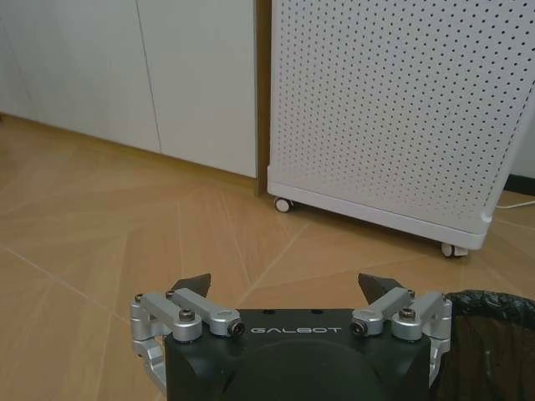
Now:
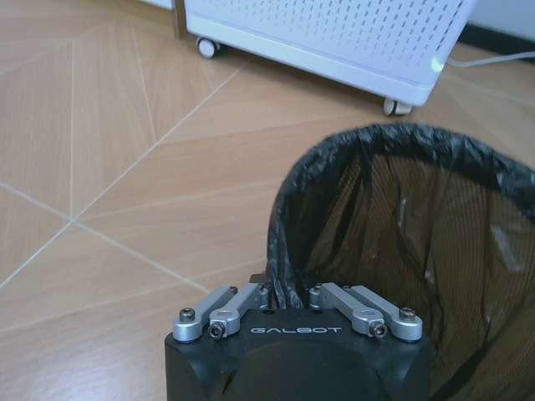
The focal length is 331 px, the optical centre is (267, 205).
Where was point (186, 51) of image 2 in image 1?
[265, 207]
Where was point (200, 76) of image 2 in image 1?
[279, 227]
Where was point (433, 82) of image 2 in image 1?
[485, 230]
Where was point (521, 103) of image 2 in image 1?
out of view
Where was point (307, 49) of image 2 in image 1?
[370, 206]
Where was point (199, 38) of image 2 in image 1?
[277, 197]
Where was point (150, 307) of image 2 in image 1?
out of view
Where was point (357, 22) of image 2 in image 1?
[411, 186]
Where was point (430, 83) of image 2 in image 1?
[482, 230]
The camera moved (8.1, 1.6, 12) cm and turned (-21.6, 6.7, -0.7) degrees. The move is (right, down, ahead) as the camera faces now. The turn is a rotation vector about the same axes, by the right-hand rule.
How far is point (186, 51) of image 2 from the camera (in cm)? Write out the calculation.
Same point in image 1: (265, 207)
Lens distortion: small
With the camera's turn undone = (265, 207) rotated by (21.6, -6.7, 0.7) degrees = (225, 75)
Parallax in x = 225 - 186 = 39 px
Pixels from centre = 225 - 267 = -42 px
Depth = (focal length · move right - pixels from centre · move ahead) / parallax = (331 · 8.1 - (-42) · 12) / 39 = (2681.1 - (-504)) / 39 = 3185.1 / 39 = 81.7 cm
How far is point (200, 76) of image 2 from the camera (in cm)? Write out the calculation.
Same point in image 1: (279, 227)
Lens distortion: small
With the camera's turn undone = (279, 227) rotated by (21.6, -6.7, 0.7) degrees = (240, 98)
Parallax in x = 240 - 200 = 40 px
Pixels from centre = 240 - 267 = -27 px
Depth = (focal length · move right - pixels from centre · move ahead) / parallax = (331 · 8.1 - (-27) · 12) / 40 = (2681.1 - (-324)) / 40 = 3005.1 / 40 = 75.1 cm
